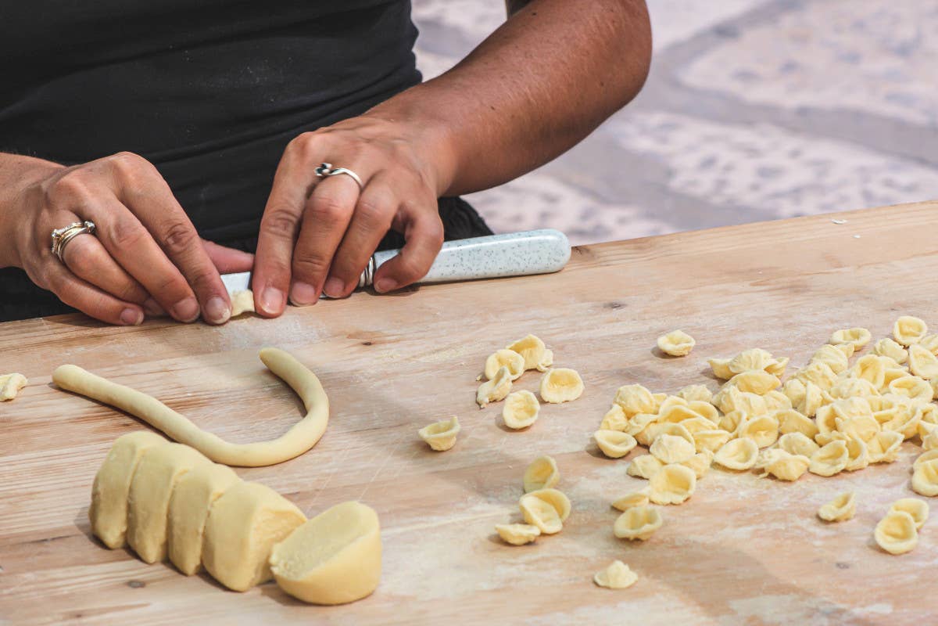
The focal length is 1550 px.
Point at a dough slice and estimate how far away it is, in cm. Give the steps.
Position in the image: (155, 497)
Endpoints: (137, 555), (173, 443)
Span in pixels = √((173 − 137)² + (555 − 443)²) = 118 px
Physical span ≈ 5.3 cm
Distance from the camera = focal length × physical span / span in pixels = 1550 × 5.3 / 118 = 69.6 cm
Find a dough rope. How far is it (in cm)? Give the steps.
Position in the image: (210, 439)
Endpoints: (52, 381), (324, 424)
Span in pixels = √((324 − 52)² + (424 − 381)²) = 275 px
Physical span ≈ 14.0 cm
Distance from the camera = focal length × physical span / span in pixels = 1550 × 14.0 / 275 = 78.9 cm
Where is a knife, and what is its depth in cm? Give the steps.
Position in the image: (469, 259)
Endpoints: (227, 285), (567, 248)
Span in pixels = √((567 − 227)² + (285 − 248)²) = 342 px
Physical span ≈ 20.6 cm
Distance from the camera = focal length × physical span / span in pixels = 1550 × 20.6 / 342 = 93.4 cm
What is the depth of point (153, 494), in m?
0.71
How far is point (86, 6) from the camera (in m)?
0.96
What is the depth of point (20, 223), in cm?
91.1
